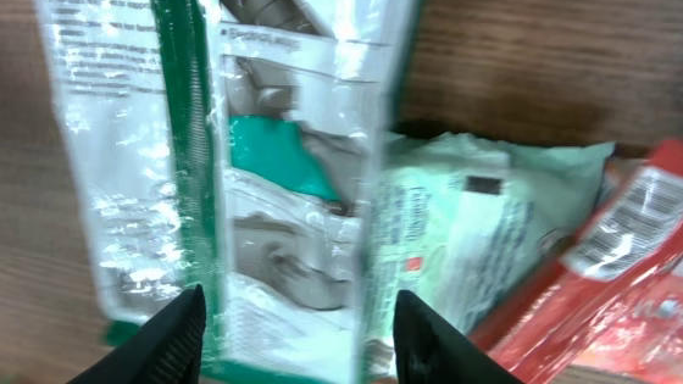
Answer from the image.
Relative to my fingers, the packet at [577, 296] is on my right.
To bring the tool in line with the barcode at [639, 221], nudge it right.
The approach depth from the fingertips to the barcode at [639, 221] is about one centimetre.
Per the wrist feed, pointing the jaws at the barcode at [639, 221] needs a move up.
